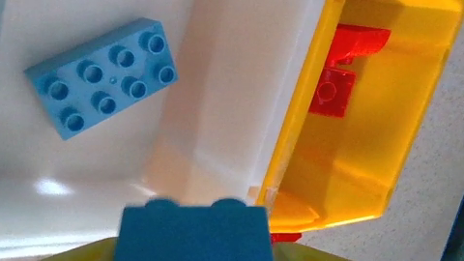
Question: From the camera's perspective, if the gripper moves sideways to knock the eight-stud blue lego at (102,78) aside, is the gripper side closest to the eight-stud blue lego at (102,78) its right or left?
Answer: left

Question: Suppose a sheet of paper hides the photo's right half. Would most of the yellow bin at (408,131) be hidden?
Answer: yes

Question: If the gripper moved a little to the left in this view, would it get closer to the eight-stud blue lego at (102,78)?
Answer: yes

